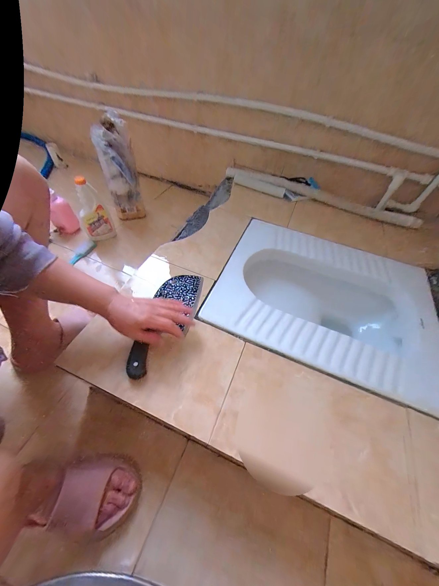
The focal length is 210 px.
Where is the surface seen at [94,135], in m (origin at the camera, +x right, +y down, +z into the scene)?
(-0.397, -0.499, 0.669)

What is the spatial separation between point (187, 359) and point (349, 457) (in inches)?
11.74

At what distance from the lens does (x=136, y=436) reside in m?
0.47

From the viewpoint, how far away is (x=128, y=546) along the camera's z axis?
35.4cm

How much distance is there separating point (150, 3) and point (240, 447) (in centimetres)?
106.0

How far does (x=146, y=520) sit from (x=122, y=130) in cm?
103.9

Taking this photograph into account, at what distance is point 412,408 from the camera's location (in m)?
0.37

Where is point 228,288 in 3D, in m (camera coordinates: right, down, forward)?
(0.022, -0.011, 0.502)

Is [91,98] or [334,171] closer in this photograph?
[334,171]

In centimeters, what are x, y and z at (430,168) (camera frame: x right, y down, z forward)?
(65.9, -38.9, 65.9)

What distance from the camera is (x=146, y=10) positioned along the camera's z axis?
0.58m

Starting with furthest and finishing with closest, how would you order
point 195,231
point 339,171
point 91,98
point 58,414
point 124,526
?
point 91,98 → point 339,171 → point 195,231 → point 58,414 → point 124,526

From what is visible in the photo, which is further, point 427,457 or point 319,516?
point 319,516

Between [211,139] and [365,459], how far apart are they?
3.547ft

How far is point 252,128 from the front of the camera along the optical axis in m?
0.74

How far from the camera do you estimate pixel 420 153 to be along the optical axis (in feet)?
2.08

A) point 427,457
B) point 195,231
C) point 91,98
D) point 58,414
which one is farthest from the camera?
point 91,98

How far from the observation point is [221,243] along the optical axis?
641 mm

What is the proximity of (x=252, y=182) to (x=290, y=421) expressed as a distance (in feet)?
2.48

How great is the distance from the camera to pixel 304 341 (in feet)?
1.41

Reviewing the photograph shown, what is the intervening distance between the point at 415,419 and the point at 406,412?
0.01m

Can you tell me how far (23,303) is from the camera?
45.5 cm

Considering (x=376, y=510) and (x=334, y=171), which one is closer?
(x=376, y=510)
